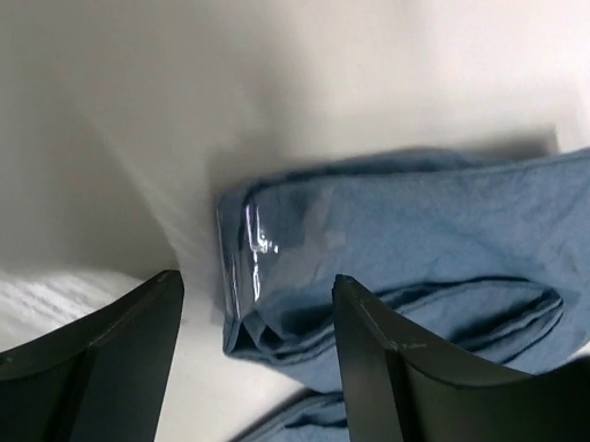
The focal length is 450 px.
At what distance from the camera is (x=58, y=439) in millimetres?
65

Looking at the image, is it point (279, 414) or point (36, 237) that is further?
point (279, 414)

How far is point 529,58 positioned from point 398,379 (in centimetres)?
16.2

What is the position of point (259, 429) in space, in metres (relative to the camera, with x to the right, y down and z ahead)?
(-0.018, 0.108, 0.229)

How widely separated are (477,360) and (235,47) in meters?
0.094

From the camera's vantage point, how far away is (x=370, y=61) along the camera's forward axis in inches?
5.75

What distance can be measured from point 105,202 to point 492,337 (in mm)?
202

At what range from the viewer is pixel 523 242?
0.199 metres

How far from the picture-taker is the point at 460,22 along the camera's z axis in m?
0.156

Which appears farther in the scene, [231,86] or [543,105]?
[543,105]

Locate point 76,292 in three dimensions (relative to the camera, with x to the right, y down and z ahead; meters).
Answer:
(-0.067, 0.022, 0.135)

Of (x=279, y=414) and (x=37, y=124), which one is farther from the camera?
(x=279, y=414)

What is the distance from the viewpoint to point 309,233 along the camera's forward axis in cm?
15.9

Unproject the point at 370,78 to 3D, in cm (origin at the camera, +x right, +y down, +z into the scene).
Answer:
(2.4, -4.6, 15.0)

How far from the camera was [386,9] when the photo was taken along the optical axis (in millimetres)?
138

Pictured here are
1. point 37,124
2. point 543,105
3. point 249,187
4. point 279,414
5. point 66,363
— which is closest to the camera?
point 66,363

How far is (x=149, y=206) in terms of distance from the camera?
0.132m

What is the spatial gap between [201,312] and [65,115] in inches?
3.45

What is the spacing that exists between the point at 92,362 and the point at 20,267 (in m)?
0.061

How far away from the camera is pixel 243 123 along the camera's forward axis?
134 mm

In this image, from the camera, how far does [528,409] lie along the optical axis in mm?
42

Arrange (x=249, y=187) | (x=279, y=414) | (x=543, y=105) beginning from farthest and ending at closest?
(x=279, y=414), (x=543, y=105), (x=249, y=187)
